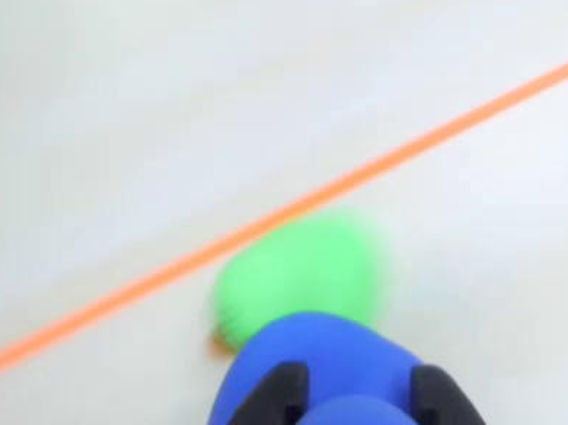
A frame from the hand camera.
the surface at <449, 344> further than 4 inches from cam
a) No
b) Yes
b)
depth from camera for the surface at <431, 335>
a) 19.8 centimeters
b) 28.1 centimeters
a)
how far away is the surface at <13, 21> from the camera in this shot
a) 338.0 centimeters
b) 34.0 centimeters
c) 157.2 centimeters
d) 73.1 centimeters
b)
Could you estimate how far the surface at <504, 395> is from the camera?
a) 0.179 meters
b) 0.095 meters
a)
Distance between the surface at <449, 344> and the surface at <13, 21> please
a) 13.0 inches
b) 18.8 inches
a)
